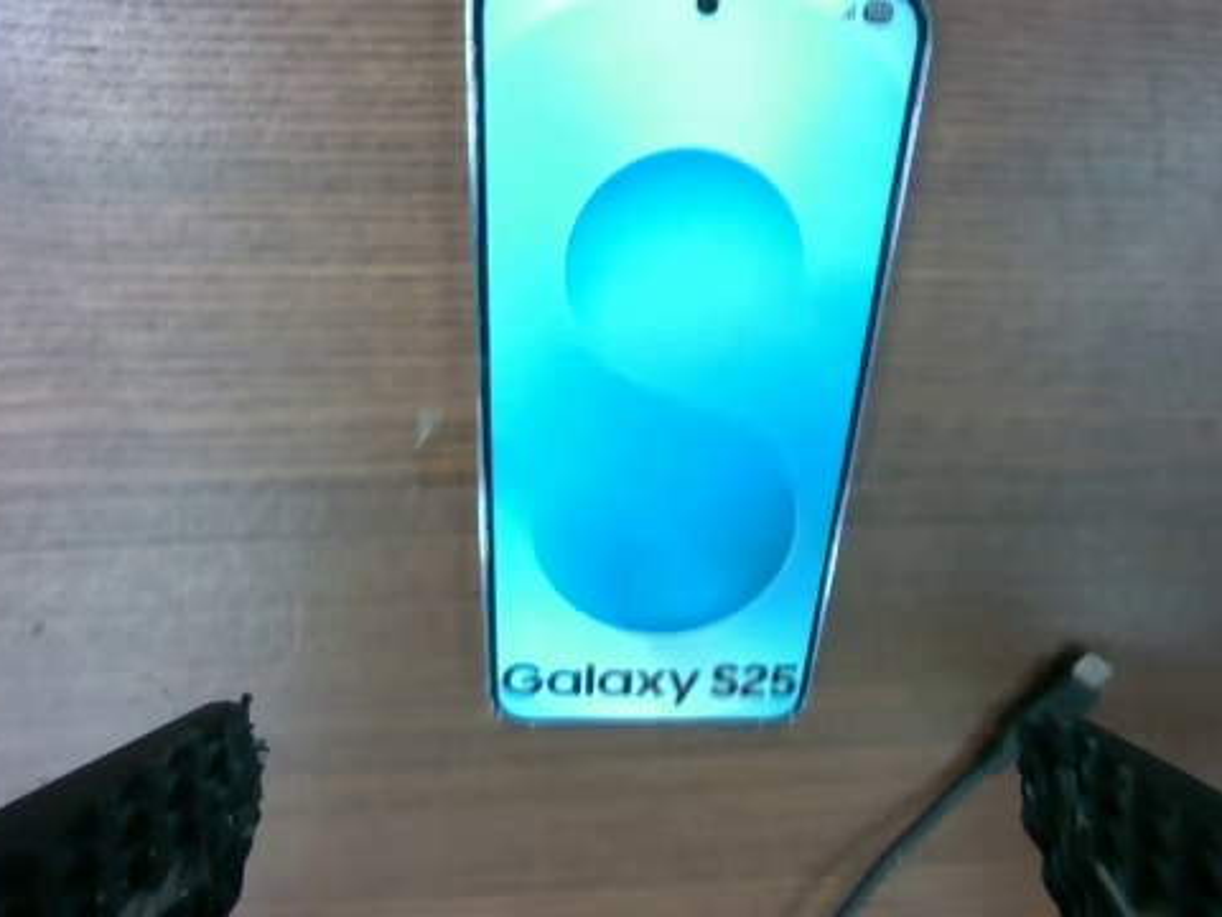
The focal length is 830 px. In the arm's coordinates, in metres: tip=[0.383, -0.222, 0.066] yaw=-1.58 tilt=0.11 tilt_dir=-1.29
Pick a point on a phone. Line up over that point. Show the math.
Phone: at (693, 126)
Spot straight below the gripper: (615, 491)
Error right in the picture ≈ 0.012 m
Error up in the picture ≈ 0.065 m
Picture right, in the arm's axes = (cos(yaw), sin(yaw)) = (cos(-1.58), sin(-1.58)) = (-0.009, -1.000)
Picture up, in the arm's axes = (-sin(yaw), cos(yaw)) = (1.000, -0.009)
Move = error right × picture right + error up × picture up = 0.012 × (-0.009, -1.000) + 0.065 × (1.000, -0.009) = (0.065, -0.013) m
Goal = tip + move = (0.383, -0.222) + (0.065, -0.013) = (0.448, -0.235) m
Length of the move = √(0.065² + (-0.013)²) = 0.066 m
Lined up before moving (within 0.02 m)? 0.066 ≥ 0.02, so no
